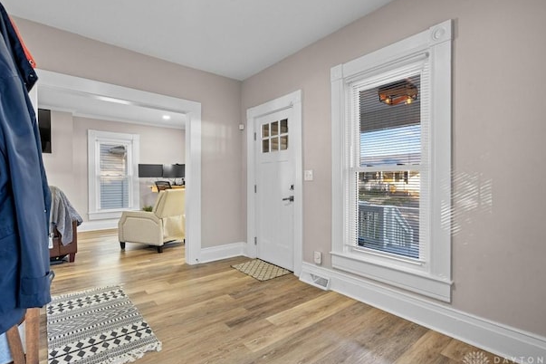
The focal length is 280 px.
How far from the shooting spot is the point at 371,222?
2548 millimetres

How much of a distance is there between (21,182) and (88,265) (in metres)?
3.39

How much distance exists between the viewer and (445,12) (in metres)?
1.98

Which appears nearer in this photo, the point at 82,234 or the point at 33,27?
the point at 33,27

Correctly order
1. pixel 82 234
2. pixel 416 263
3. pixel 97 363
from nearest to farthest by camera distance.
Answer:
pixel 97 363 → pixel 416 263 → pixel 82 234

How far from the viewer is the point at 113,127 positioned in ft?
20.7

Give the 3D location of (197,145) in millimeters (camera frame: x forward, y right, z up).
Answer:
(3656, -995, 485)

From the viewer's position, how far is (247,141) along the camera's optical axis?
12.9 ft

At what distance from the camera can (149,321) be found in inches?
83.7

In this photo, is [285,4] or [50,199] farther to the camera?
[285,4]

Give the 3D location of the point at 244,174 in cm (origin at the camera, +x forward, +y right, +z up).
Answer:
(404, -41, 11)

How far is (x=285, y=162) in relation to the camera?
11.2 ft

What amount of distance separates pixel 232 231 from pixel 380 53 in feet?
9.44

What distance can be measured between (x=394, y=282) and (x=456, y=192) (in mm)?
869

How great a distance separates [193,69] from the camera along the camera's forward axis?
365 cm

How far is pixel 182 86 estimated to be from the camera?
140 inches

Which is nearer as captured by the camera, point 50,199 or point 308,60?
point 50,199

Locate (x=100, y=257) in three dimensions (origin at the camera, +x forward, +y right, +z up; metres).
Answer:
(3.93, -2.45, -1.08)

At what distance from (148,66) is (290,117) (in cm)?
179

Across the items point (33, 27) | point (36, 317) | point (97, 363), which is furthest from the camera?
point (33, 27)

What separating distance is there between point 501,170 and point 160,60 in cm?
355

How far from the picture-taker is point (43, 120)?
4.87m

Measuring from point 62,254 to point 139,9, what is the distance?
3.16 metres
